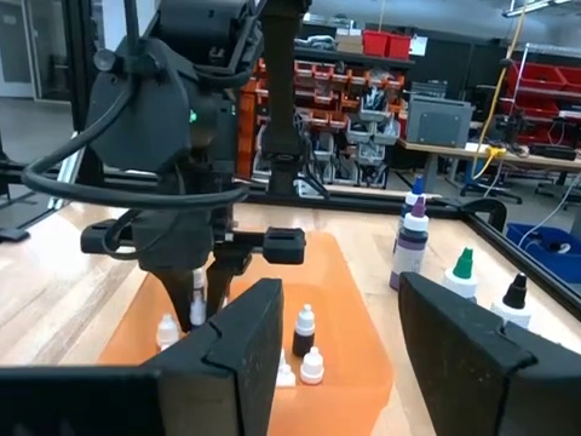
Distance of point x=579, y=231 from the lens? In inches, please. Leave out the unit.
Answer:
103.1
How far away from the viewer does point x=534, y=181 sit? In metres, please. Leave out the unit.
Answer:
4.000
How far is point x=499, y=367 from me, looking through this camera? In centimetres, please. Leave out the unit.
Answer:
6.0
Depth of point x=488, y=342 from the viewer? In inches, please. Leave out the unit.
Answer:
2.5
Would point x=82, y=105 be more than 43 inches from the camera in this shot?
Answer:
no
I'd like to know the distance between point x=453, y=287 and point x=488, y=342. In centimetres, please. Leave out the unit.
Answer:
27.5
